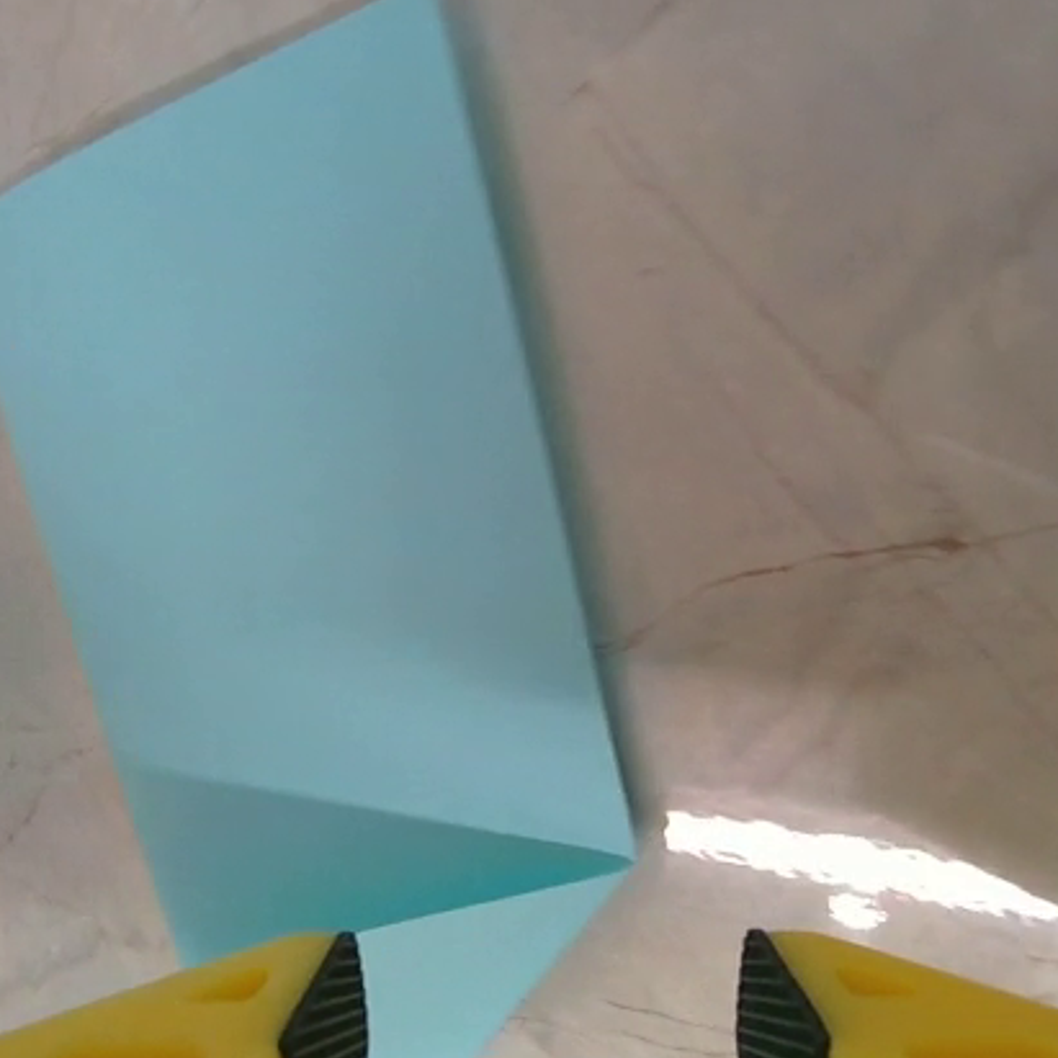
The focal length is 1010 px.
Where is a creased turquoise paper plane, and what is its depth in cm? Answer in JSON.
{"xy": [245, 325], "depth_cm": 13.2}
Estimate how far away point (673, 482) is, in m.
0.109
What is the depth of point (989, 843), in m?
0.102
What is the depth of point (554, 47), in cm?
10.2
